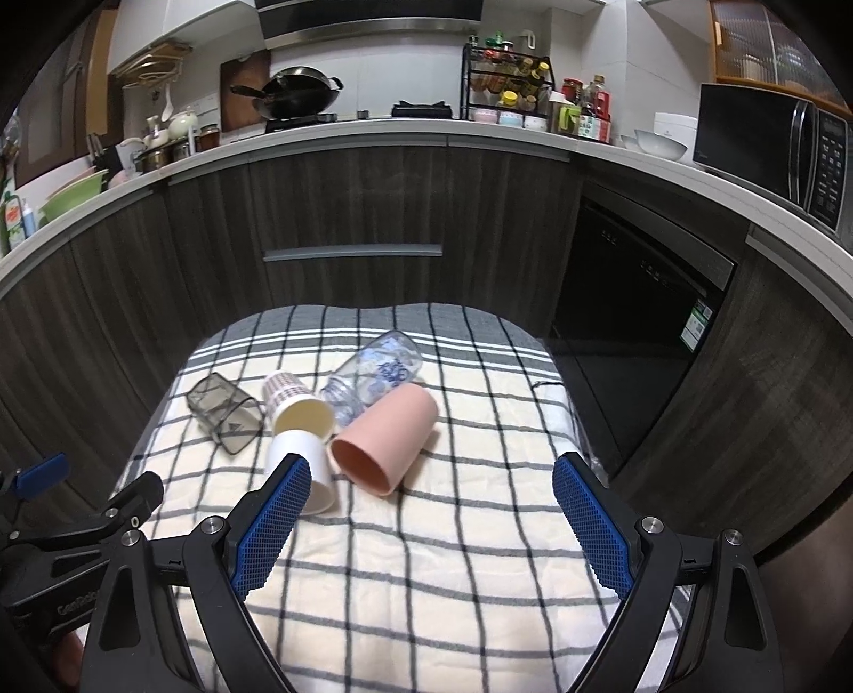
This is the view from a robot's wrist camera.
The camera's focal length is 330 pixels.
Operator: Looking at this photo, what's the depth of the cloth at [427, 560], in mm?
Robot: 255 mm.
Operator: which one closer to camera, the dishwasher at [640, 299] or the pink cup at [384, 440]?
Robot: The pink cup.
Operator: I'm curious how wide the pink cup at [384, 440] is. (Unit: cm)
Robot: 6.6 cm.
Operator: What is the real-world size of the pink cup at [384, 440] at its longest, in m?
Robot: 0.120 m.
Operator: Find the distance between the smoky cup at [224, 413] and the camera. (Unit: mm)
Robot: 363 mm.
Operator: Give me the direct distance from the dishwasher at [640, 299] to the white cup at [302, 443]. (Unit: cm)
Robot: 66.1 cm.
